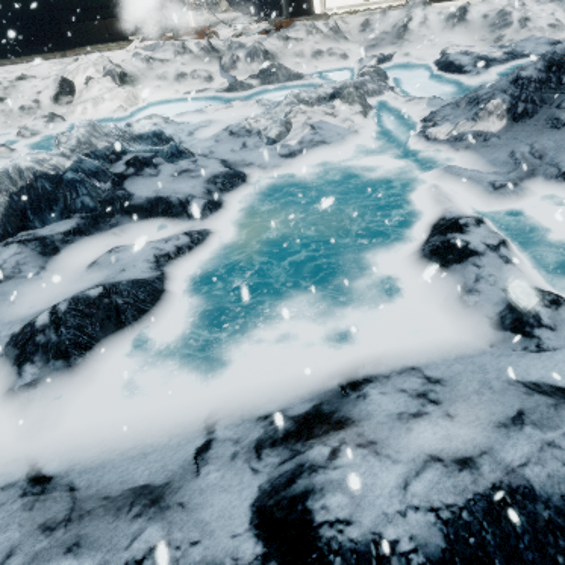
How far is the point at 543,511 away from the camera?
115 inches

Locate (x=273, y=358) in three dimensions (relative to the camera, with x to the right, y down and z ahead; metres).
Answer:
(-0.07, 0.87, 5.50)

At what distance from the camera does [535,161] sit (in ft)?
26.6

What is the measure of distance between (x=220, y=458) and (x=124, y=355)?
240 centimetres

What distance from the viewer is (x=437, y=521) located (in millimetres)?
2981

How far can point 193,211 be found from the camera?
338 inches

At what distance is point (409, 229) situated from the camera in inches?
295

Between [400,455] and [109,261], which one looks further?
[109,261]

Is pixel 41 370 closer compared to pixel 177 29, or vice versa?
pixel 41 370

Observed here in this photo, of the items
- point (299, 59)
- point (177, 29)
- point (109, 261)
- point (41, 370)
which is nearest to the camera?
point (41, 370)

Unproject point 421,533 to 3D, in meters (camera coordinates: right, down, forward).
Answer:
(0.90, 1.63, 2.94)

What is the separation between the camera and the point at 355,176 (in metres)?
9.56

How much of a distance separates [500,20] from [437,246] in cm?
1563

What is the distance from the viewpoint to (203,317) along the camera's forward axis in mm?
6562

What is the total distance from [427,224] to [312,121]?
564 cm

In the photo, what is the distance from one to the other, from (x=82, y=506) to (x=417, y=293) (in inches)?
164

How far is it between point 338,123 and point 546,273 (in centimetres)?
700

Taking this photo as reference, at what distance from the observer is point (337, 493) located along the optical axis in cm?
336

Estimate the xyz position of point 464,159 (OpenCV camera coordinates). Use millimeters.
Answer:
(3505, -2324, 9059)

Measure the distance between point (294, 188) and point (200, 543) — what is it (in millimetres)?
7197

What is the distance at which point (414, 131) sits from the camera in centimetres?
1122

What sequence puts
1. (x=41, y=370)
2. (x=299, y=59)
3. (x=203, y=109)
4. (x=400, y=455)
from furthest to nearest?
(x=299, y=59) > (x=203, y=109) > (x=41, y=370) > (x=400, y=455)

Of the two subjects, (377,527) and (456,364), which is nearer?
(377,527)
